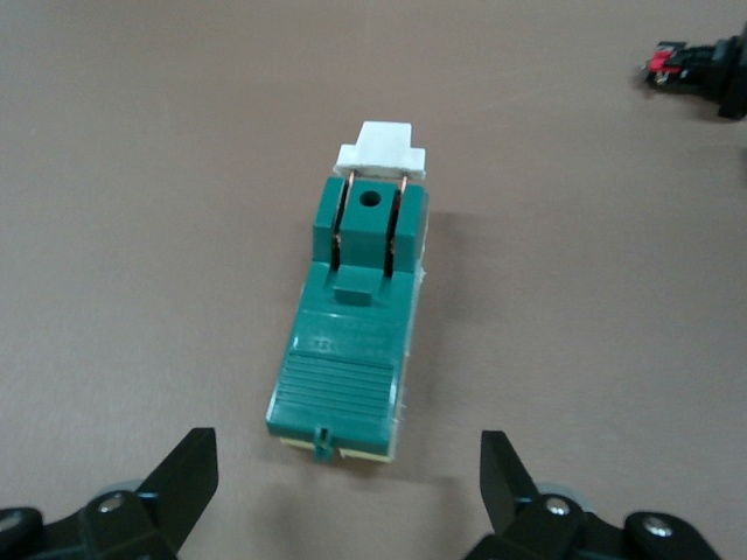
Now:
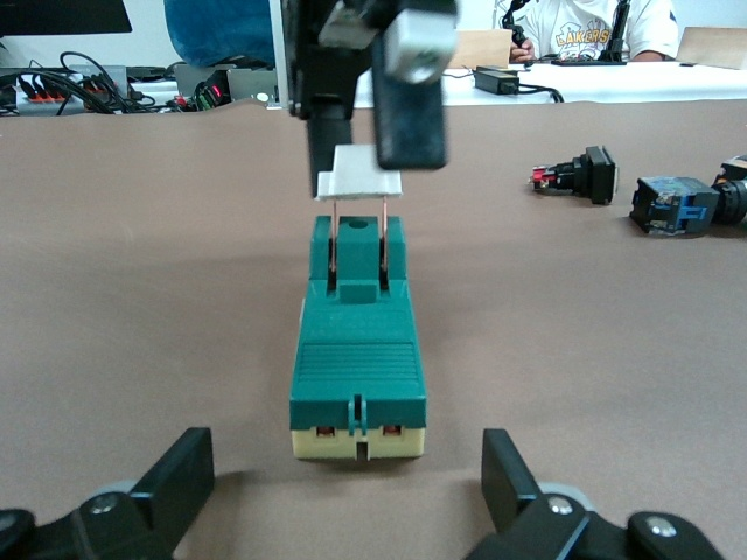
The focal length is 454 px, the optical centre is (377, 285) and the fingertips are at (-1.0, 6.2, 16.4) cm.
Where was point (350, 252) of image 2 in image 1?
[355, 239]
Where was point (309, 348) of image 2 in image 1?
[294, 360]
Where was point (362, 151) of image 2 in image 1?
[389, 127]
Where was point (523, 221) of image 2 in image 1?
[611, 139]
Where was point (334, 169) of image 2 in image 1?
[357, 143]
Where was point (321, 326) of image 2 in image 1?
[310, 331]
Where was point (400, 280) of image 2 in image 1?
[406, 273]
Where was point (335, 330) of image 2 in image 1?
[322, 340]
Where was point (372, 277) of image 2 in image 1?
[377, 265]
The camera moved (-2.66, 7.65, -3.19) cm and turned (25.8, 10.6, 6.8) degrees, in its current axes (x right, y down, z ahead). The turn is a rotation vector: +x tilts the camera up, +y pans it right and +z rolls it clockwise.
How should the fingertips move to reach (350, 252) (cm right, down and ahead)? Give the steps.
In image 1: (355, 239)
Lens distortion: small
Corrected for the turn = (355, 239) rotated by (-25.8, -10.6, -6.8) degrees = (271, 461)
Parallax in y = 461 - 252 = 209 px
Pixels from centre = 461 - 285 = 176 px
Depth = (focal length * move down - pixels from centre * move ahead) / parallax = (454 * 7.65 - 176 * (-3.19)) / 209 = (3473.1 - (-561.44)) / 209 = 4034.54 / 209 = 19.3 cm
Right of the camera = (x - centre x) * depth / focal length = (350 - 377) * 19.3 / 454 = -1.1 cm
Down from the camera = (y - centre y) * depth / focal length = (252 - 285) * 19.3 / 454 = -1.4 cm
From the fingertips = (right, down, depth) - fingertips = (-1.1, -1.4, 19.3) - (-1.0, 6.2, 16.4) = (-0.1, -7.6, 2.9) cm
Is that point where the fingertips would close? no
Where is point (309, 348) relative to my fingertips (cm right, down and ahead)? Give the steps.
In image 1: (294, 360)
Lens distortion: small
Corrected for the turn = (294, 360) rotated by (-25.8, -10.6, -6.8) degrees = (199, 637)
Parallax in y = 637 - 348 = 289 px
Pixels from centre = 637 - 285 = 352 px
Depth = (focal length * move down - pixels from centre * move ahead) / parallax = (454 * 7.65 - 352 * (-3.19)) / 289 = (3473.1 - (-1122.88)) / 289 = 4595.98 / 289 = 15.9 cm
Right of the camera = (x - centre x) * depth / focal length = (309 - 377) * 15.9 / 454 = -2.4 cm
Down from the camera = (y - centre y) * depth / focal length = (348 - 285) * 15.9 / 454 = 2.2 cm
From the fingertips = (right, down, depth) - fingertips = (-2.4, 2.2, 15.9) - (-1.0, 6.2, 16.4) = (-1.4, -4.0, -0.5) cm
Is that point where the fingertips would close? no
